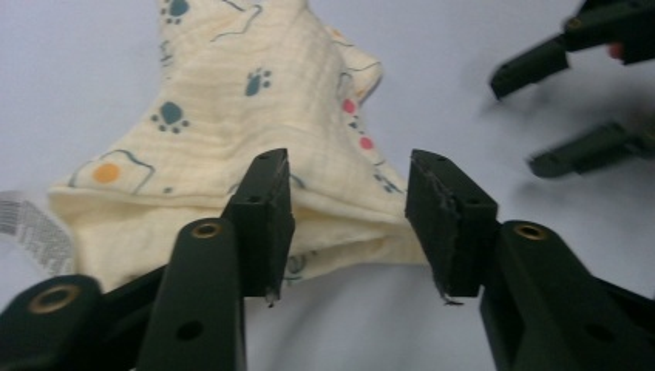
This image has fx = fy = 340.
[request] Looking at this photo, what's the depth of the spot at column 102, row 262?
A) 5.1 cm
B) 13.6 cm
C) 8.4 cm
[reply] B
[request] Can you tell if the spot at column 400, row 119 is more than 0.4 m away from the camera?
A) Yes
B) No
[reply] B
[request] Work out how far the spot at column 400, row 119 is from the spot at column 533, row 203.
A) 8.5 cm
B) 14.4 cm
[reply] A
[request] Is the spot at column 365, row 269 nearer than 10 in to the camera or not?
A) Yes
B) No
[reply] A
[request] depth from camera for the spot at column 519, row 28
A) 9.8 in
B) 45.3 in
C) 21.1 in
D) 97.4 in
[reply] A
